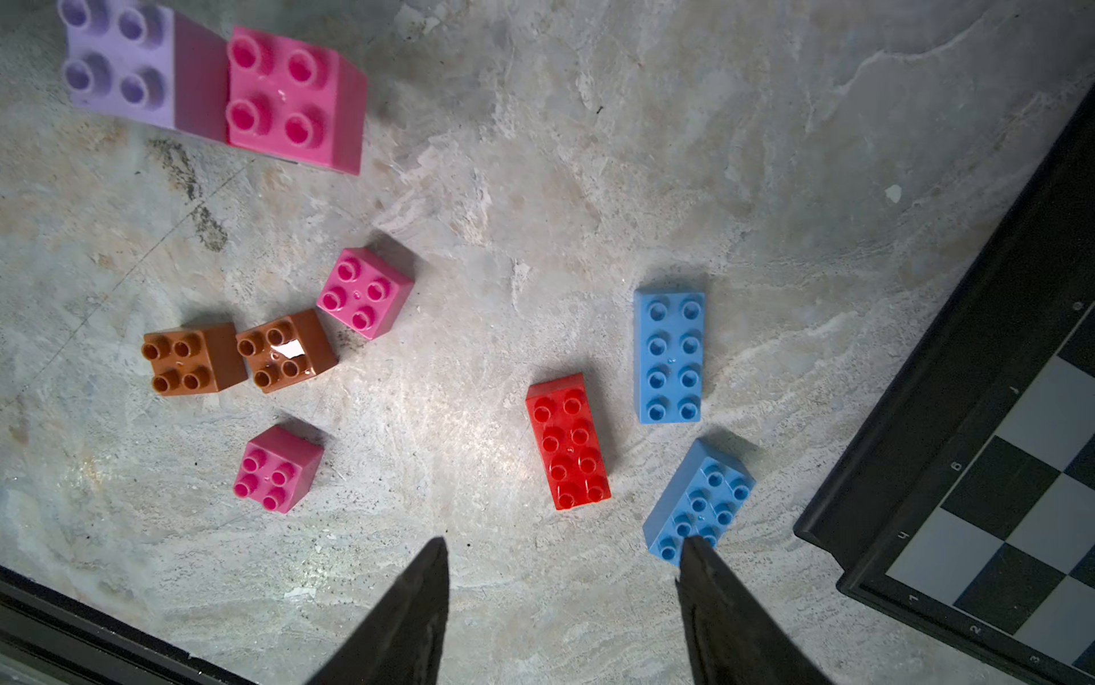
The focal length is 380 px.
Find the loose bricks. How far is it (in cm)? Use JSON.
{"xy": [568, 442], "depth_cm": 20.2}
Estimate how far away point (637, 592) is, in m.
0.249
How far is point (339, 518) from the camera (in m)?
0.236
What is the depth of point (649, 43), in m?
0.176
